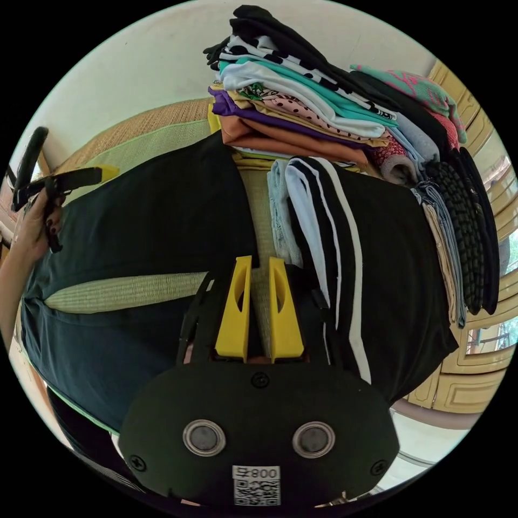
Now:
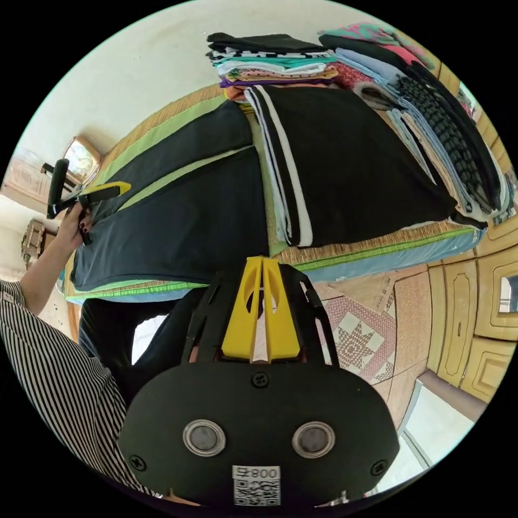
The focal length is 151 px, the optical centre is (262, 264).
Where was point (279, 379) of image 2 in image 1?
on the gripper
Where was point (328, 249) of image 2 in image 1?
hidden
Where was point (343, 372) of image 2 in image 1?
on the gripper
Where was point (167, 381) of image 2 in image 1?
on the gripper
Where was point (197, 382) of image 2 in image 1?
on the gripper
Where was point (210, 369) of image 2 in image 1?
on the gripper
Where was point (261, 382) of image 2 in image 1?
on the gripper
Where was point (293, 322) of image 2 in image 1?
on the gripper
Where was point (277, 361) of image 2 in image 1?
on the gripper
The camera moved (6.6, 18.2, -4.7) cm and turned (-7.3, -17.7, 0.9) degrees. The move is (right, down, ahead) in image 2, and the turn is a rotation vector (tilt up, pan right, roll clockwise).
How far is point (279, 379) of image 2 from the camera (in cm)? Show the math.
In image 1: it moves with the camera, so can't triangulate
Depth ≈ 4.5 cm
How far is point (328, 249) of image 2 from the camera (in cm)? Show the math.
In image 1: hidden, so can't triangulate
Depth ≈ 19.1 cm
